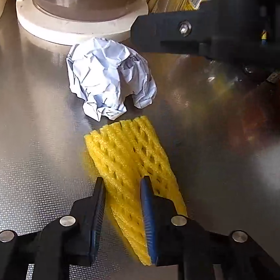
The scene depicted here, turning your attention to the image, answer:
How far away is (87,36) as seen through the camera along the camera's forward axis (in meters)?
0.158

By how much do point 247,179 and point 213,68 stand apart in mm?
130

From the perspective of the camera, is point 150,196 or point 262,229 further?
point 262,229

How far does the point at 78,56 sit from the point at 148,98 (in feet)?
0.199

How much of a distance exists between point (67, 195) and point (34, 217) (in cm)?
2.6

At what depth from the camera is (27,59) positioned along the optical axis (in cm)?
14.2

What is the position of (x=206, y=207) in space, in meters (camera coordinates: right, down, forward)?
(0.054, 0.054, 0.149)

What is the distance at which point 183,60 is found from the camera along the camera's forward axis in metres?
0.201

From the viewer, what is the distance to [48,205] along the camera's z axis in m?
0.112

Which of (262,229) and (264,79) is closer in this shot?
(262,229)

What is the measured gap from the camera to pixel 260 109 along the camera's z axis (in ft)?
0.732

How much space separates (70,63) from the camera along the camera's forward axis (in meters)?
0.115

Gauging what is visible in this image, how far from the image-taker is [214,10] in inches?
2.15

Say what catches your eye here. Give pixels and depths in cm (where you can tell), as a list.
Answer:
- yellow foam net [130, 157]
- crumpled white paper ball [110, 79]: 10.7 cm

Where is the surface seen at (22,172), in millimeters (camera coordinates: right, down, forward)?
(-75, 22, 113)

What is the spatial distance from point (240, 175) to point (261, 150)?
1.98 inches

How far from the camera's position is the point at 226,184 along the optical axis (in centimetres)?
16.3

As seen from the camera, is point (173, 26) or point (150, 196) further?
point (150, 196)
